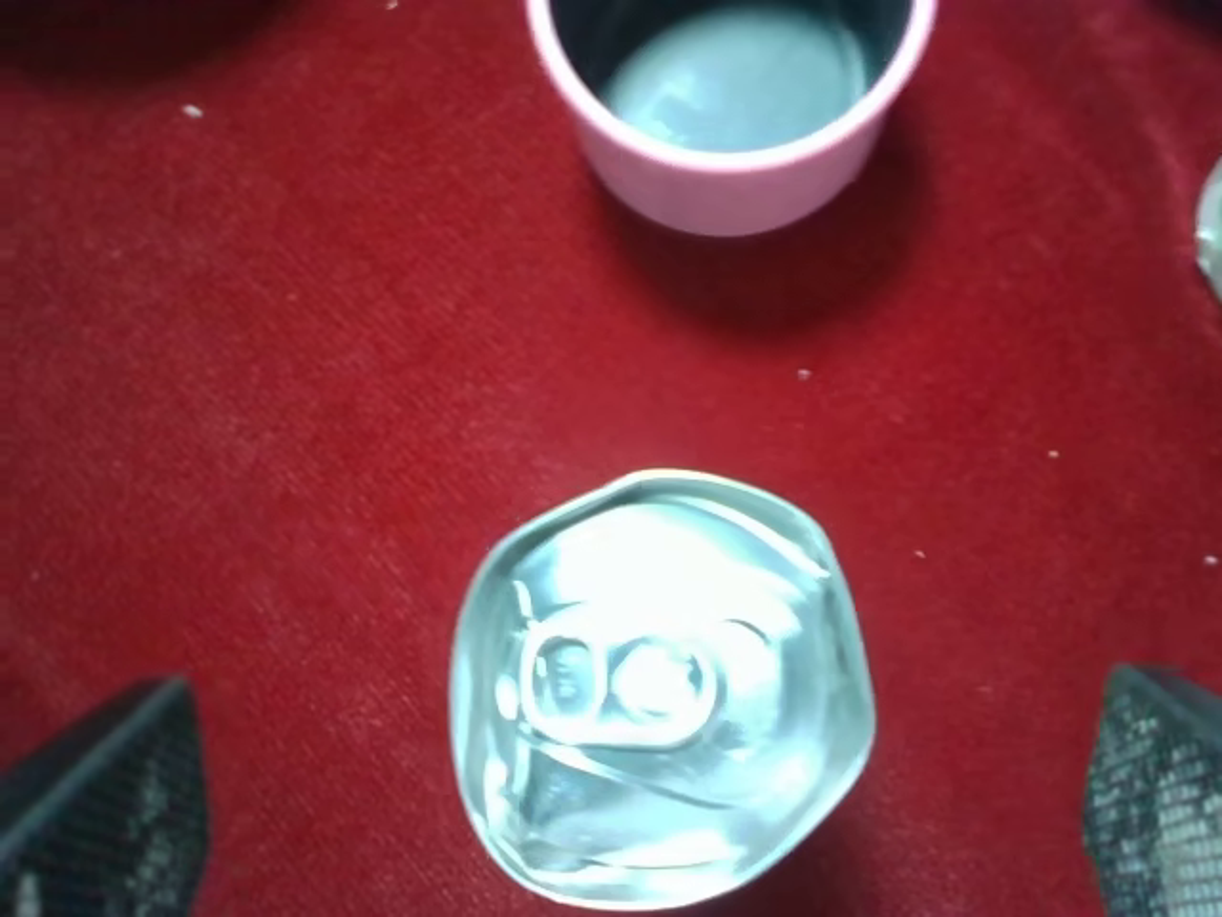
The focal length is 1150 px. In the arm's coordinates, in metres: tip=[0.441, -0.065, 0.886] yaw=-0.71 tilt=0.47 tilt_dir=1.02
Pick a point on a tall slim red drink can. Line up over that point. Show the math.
Tall slim red drink can: at (659, 709)
Where the gripper would land: (659, 730)
Error right in the picture ≈ 0.000 m
Error up in the picture ≈ 0.003 m
Picture right, in the arm's axes = (cos(yaw), sin(yaw)) = (cos(-0.71), sin(-0.71)) = (0.758, -0.652)
Picture up, in the arm's axes = (-sin(yaw), cos(yaw)) = (0.652, 0.758)
Move = error right · picture right + error up · picture up = 0.000 · (0.758, -0.652) + 0.003 · (0.652, 0.758) = (0.002, 0.002) m
New position = tip + move = (0.441, -0.065) + (0.002, 0.002) = (0.443, -0.063) m
Length of the move = √(0.002² + 0.002²) = 0.003 m
Lined up already (within 0.02 m)? 0.003 < 0.02, so yes
